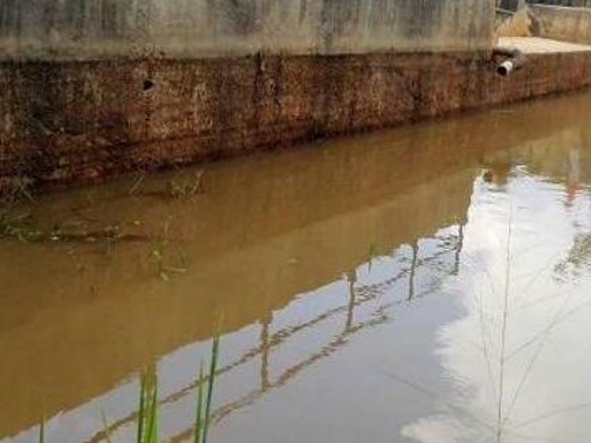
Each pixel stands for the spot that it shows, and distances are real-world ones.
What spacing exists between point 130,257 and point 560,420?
92.8 inches

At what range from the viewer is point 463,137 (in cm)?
1026

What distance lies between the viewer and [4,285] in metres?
4.38

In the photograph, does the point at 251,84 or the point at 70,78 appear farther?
the point at 251,84

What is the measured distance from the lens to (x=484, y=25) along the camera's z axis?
1202 cm

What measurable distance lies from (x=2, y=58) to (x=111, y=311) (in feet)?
6.58

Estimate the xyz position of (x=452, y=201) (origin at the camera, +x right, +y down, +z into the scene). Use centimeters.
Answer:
(122, -15, 729)

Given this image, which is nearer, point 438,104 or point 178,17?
point 178,17

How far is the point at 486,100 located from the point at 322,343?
9.05m

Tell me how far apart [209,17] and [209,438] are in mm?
4458

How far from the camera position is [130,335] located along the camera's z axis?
157 inches

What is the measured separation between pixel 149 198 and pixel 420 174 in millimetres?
2905

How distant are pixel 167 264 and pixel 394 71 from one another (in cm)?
571

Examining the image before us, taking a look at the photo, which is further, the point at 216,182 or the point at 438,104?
the point at 438,104

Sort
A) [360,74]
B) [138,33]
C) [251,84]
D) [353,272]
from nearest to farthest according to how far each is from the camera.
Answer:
[353,272] < [138,33] < [251,84] < [360,74]

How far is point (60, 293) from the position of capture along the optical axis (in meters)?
4.35

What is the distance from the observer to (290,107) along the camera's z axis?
825 centimetres

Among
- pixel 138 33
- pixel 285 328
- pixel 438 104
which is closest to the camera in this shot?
pixel 285 328

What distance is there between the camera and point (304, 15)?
8161 millimetres

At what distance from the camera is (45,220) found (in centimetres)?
532

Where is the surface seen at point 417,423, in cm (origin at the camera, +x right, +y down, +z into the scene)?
(45, 74, 345)

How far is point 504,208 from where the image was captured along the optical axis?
7149mm

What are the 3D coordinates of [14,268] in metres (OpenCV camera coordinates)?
(-1.36, 0.23, 4.57)
